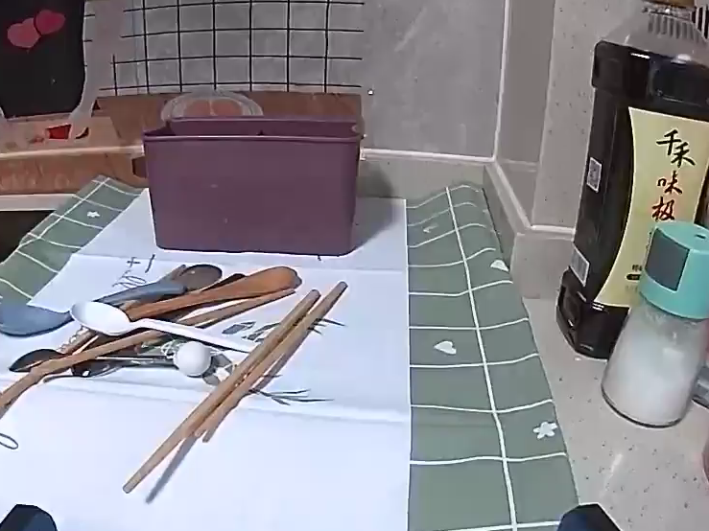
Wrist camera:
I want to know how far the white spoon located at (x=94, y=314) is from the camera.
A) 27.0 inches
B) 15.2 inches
B)
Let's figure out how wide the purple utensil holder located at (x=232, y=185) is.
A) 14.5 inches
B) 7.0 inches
B)
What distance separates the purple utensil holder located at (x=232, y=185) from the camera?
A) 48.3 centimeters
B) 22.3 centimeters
A)
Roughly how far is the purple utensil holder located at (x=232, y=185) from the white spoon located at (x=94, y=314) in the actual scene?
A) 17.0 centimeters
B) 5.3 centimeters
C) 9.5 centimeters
A)
